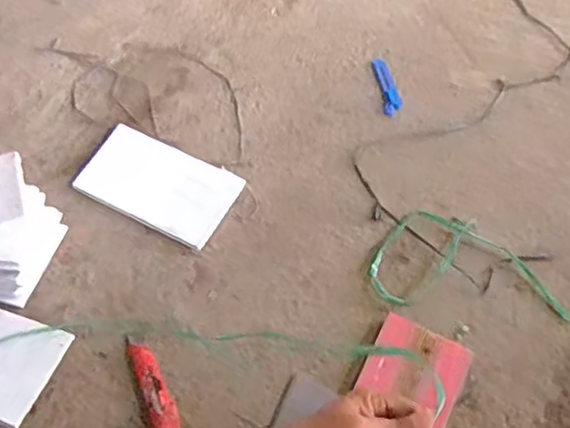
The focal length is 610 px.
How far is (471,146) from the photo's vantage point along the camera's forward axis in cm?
105.1

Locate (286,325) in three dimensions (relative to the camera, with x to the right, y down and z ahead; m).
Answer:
(0.002, 0.156, 0.865)

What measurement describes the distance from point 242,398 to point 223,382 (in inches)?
1.30

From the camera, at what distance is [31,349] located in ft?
2.62

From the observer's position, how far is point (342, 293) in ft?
2.95

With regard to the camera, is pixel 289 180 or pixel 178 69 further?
pixel 178 69

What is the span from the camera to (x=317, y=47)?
3.780 feet

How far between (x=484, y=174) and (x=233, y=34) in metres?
0.53

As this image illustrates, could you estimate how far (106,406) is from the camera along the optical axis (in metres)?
0.79

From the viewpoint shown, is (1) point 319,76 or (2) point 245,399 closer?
(2) point 245,399

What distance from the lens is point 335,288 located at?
35.55 inches

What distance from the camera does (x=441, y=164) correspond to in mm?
1031

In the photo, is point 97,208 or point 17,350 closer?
point 17,350

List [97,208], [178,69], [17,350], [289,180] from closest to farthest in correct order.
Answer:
1. [17,350]
2. [97,208]
3. [289,180]
4. [178,69]

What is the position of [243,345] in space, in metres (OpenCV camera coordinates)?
(-0.057, 0.179, 0.843)

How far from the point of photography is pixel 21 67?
1071 mm

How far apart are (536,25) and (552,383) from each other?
0.70 meters

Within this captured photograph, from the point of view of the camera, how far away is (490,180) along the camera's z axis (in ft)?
3.35

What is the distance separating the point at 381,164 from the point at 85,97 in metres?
0.53

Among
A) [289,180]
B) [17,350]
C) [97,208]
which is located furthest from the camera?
[289,180]

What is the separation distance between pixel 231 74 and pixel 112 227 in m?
0.38

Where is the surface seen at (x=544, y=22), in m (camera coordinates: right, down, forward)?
(0.510, -0.377, 1.203)
